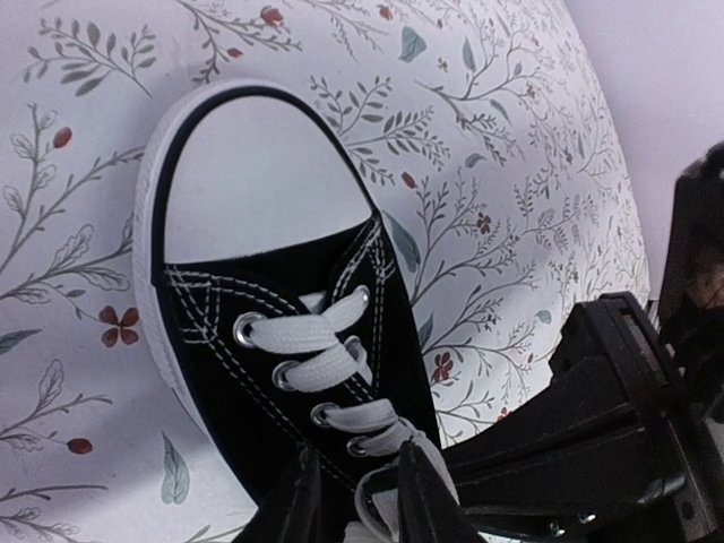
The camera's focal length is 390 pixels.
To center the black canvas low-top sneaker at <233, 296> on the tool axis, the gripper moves 30mm left and 42mm up.
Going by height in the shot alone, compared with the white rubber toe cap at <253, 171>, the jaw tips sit lower.
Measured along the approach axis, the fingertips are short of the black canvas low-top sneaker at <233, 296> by 15mm.
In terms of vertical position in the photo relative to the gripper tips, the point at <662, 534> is further down.
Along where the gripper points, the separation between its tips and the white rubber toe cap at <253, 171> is 34mm.
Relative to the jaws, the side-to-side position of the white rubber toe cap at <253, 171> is 28mm left.
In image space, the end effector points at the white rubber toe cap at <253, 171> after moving up.
